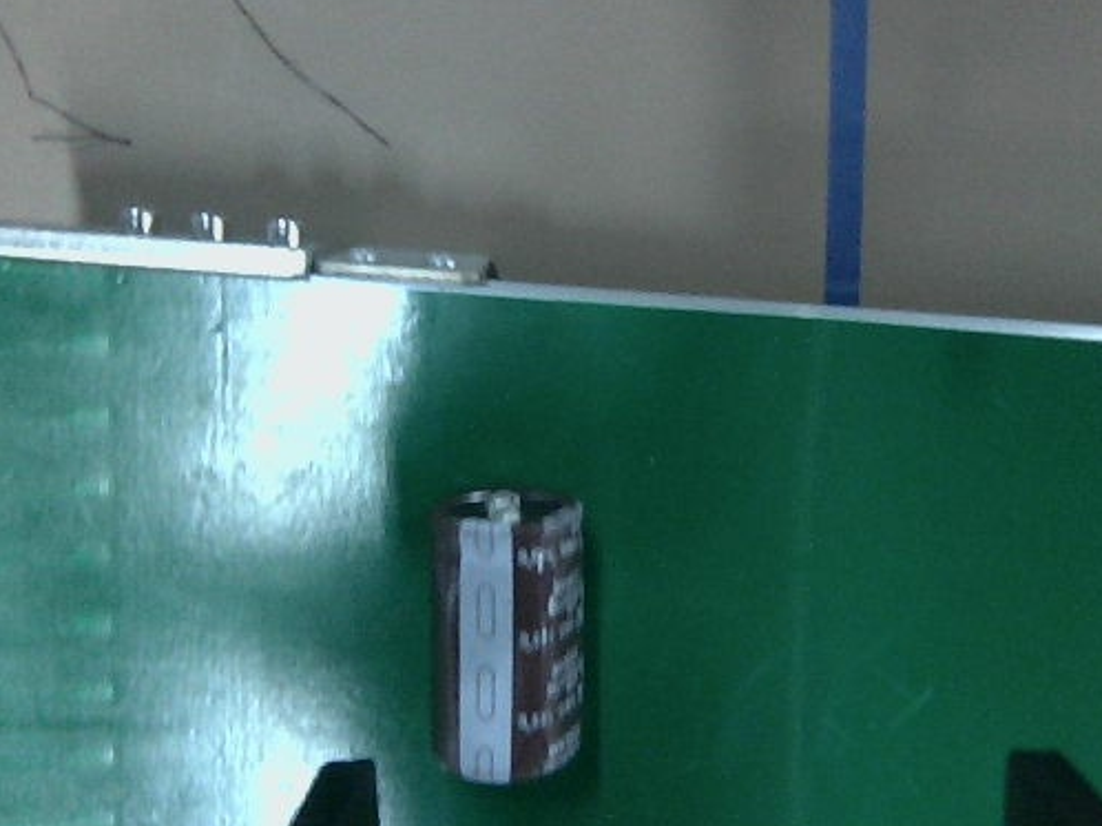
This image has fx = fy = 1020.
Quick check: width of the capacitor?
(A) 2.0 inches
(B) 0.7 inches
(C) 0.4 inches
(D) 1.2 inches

(D) 1.2 inches

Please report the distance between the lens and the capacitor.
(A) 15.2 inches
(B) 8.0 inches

(B) 8.0 inches

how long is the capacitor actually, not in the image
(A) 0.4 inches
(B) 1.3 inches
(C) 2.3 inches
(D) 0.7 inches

(C) 2.3 inches

